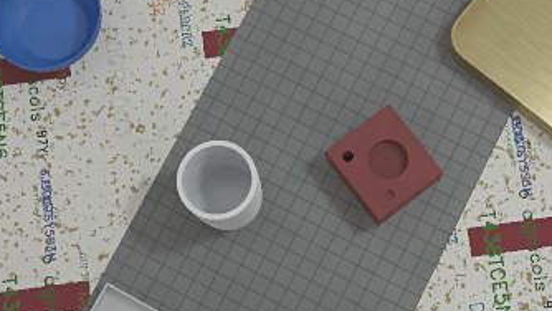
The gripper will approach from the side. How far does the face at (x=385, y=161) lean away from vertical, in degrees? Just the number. 90
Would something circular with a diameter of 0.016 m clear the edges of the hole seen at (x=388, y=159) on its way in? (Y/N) Y
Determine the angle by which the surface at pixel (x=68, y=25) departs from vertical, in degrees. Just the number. 90
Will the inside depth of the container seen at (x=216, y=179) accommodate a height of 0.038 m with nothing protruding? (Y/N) Y
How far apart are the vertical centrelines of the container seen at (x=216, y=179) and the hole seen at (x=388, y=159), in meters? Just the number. 0.131
